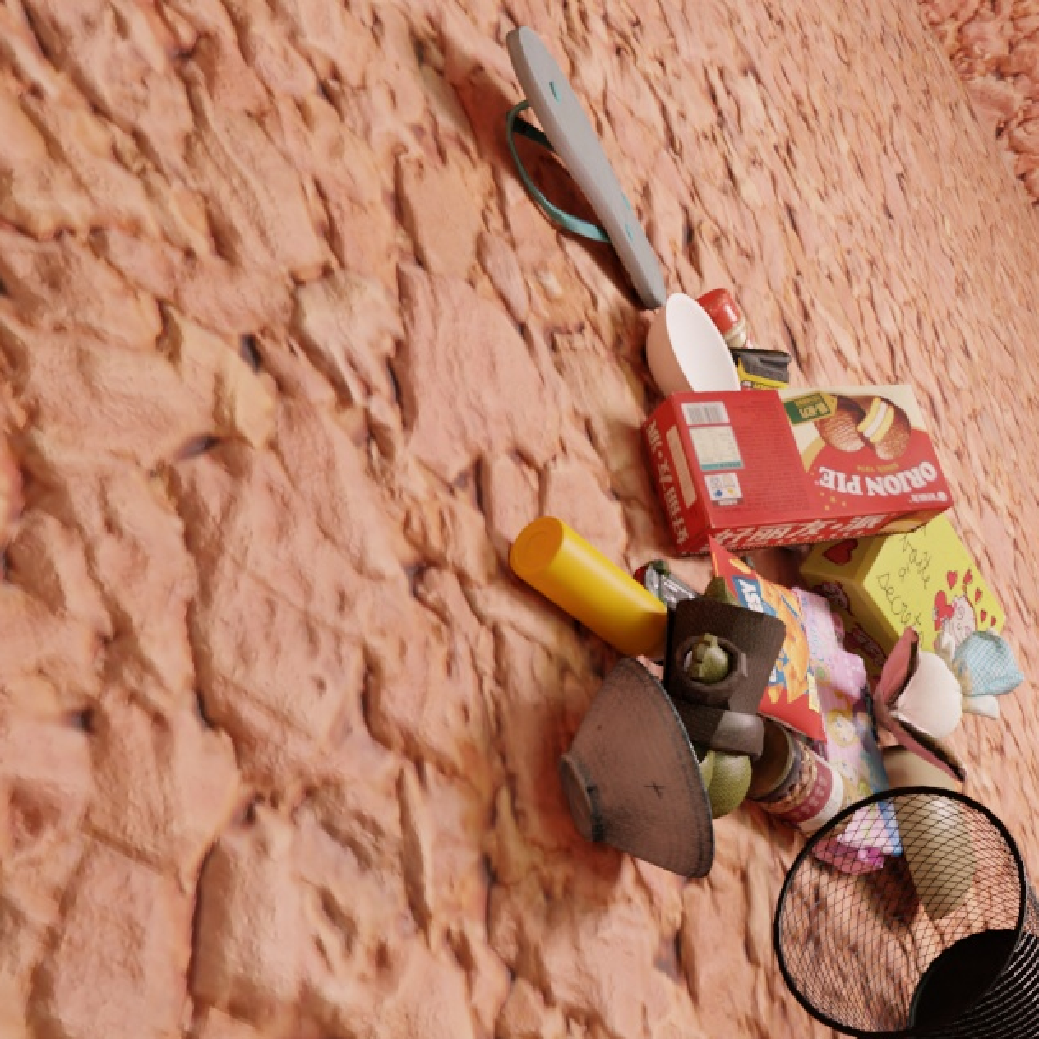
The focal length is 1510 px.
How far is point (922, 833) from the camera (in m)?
1.247
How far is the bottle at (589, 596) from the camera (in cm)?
97.2
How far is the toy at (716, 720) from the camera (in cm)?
96.6
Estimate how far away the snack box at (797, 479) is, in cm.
118.3
